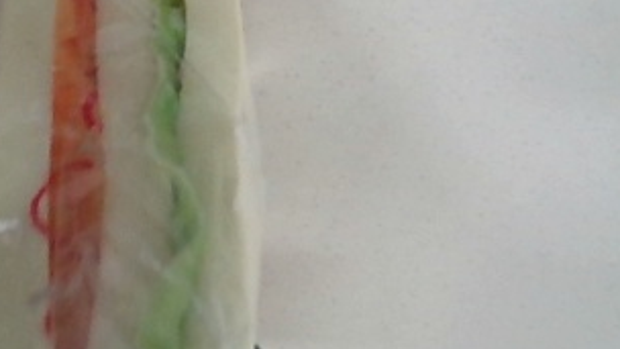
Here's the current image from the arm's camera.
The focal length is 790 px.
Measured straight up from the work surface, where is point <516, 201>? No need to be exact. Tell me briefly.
It's 0 centimeters up.

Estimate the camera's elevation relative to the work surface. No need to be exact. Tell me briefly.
It's 21 centimeters up.

